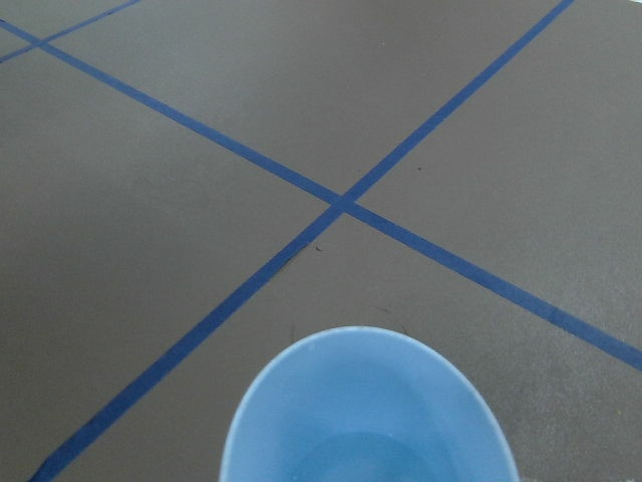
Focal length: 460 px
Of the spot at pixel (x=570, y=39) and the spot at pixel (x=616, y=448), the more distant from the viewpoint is the spot at pixel (x=570, y=39).
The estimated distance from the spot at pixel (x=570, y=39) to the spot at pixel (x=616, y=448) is 14.2in.
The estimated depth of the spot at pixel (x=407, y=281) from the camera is 9.9in.
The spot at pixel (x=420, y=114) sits 13.8in from the camera.
